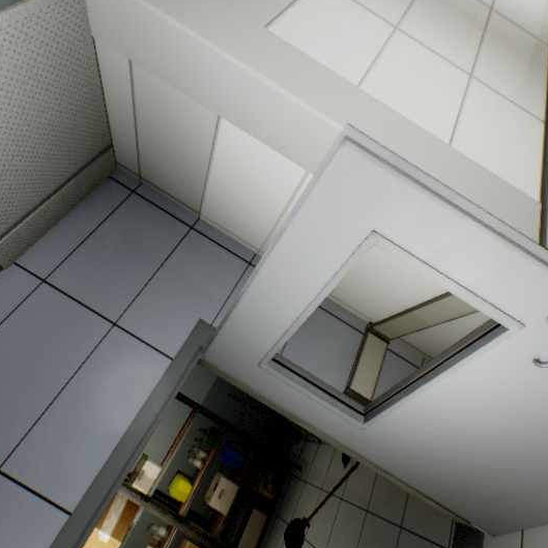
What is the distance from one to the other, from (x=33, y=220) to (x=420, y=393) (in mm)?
2248

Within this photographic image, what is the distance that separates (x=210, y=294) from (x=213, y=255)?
0.95 ft

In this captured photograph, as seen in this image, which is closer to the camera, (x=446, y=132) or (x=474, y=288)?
(x=474, y=288)

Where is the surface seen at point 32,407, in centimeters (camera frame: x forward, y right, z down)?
(172, -124, 68)

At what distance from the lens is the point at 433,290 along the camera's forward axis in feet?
6.12

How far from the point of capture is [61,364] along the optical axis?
1824mm

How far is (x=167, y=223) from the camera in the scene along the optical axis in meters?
2.30

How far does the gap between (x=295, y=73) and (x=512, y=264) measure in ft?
3.61

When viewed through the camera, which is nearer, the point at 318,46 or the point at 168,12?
the point at 168,12

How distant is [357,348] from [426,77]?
5.63ft

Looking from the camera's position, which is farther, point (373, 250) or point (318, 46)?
point (373, 250)

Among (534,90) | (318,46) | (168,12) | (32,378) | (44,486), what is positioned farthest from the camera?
(534,90)

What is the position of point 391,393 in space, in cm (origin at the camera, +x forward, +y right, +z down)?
(177, 60, 61)

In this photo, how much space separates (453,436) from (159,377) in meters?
1.59

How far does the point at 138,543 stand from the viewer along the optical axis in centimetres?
461

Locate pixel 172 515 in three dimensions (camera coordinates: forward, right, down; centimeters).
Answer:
(421, -124, 292)

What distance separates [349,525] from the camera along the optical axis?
3332 millimetres

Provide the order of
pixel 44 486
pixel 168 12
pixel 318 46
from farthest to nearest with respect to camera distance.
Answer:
pixel 44 486, pixel 318 46, pixel 168 12

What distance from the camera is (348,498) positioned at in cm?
356

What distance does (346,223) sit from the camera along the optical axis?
125cm

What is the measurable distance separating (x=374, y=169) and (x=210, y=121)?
907 millimetres

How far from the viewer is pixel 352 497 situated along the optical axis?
3508mm

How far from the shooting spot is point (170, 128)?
5.80ft
